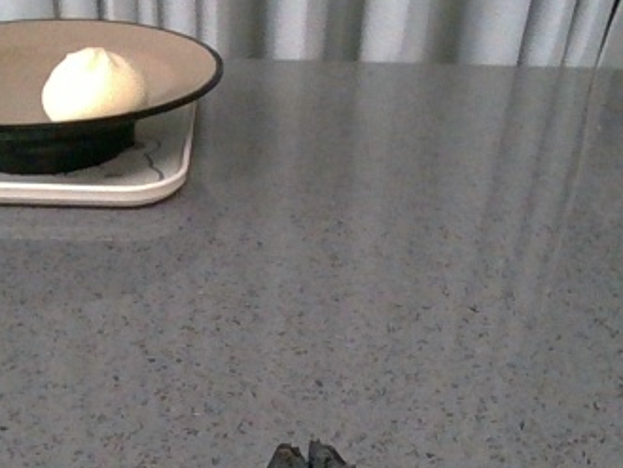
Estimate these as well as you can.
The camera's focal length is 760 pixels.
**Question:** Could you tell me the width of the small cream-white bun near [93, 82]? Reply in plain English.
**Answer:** Edge to edge, the small cream-white bun near [93, 82] spans 1.5 inches.

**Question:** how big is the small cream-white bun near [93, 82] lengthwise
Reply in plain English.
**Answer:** The real-world length of the small cream-white bun near [93, 82] comes to approximately 2.1 inches.

